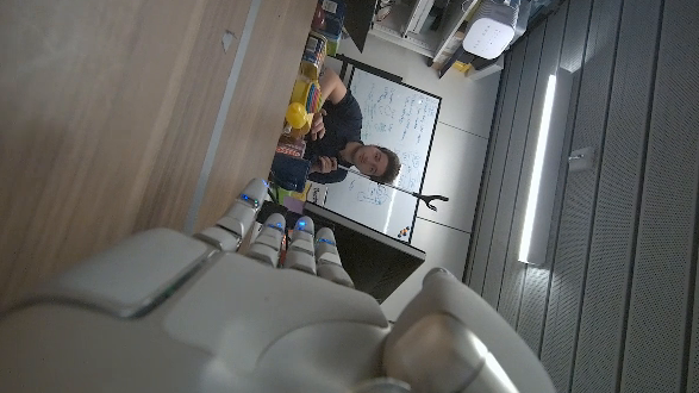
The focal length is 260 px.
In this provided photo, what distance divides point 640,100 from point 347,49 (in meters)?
1.979

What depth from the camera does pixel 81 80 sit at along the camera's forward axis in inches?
4.84

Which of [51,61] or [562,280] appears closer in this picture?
[51,61]

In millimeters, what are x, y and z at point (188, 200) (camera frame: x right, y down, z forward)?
(-149, 4, 248)

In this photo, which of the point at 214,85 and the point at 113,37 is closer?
the point at 113,37

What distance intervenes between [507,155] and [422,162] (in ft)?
2.445

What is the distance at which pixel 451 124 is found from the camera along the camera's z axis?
2463 millimetres

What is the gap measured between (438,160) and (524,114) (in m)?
0.719

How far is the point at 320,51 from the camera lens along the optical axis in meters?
0.777

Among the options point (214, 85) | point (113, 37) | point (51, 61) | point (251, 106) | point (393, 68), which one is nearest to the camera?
point (51, 61)

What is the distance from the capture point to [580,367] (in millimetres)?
1244

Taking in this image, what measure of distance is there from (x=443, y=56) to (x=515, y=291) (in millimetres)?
1841

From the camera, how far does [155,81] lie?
16.9 centimetres

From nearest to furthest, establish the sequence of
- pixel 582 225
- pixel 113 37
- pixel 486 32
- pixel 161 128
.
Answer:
1. pixel 113 37
2. pixel 161 128
3. pixel 582 225
4. pixel 486 32

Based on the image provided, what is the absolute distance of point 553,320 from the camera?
56.86 inches

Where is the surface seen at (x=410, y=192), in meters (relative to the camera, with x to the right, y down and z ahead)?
(0.463, -0.027, 1.995)

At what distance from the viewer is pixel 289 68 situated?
0.508m

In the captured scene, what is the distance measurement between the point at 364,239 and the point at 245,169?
0.417 meters

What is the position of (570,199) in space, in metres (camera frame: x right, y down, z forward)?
(1.319, 0.018, 1.545)

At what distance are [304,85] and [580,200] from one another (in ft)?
5.416

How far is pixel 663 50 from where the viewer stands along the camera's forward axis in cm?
127.2

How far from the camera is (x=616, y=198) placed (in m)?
1.300

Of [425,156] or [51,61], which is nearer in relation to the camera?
[51,61]
